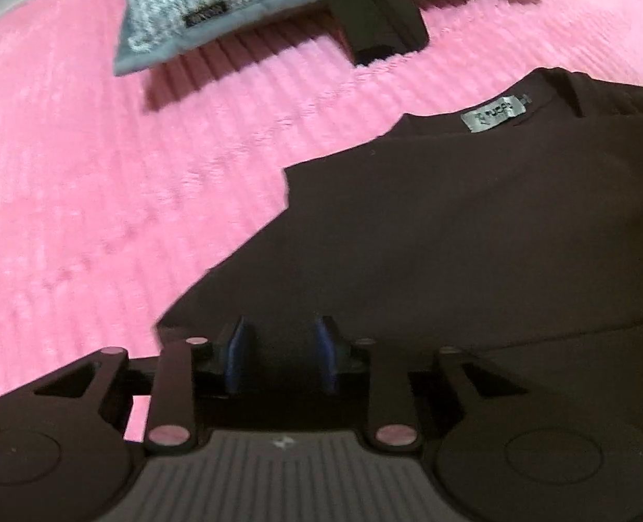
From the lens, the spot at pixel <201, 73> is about twenty-six centimetres away.
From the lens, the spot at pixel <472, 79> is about twenty-four centimetres away.
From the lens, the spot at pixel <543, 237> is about eighteen centimetres away.
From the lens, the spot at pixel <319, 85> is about twenty-four centimetres away.
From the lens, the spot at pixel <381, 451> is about six centimetres away.
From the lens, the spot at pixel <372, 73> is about twenty-five centimetres away.
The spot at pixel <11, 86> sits thirty centimetres from the camera.
